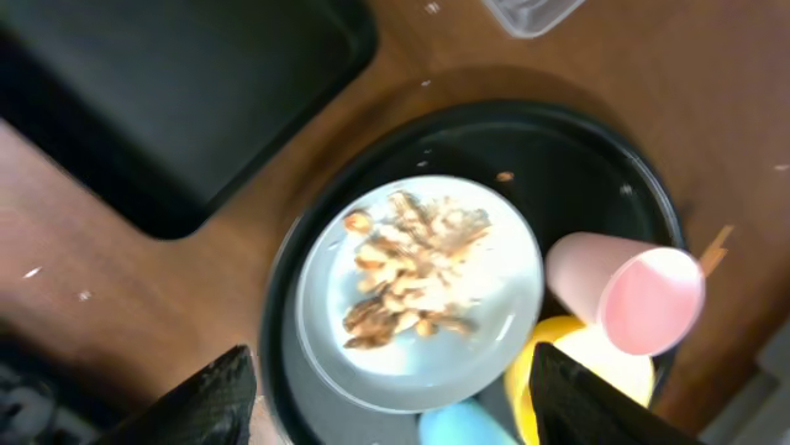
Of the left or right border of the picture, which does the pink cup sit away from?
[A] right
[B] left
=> [B]
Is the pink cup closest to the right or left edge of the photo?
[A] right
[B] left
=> [A]
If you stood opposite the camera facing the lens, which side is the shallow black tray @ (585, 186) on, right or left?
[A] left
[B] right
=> [A]
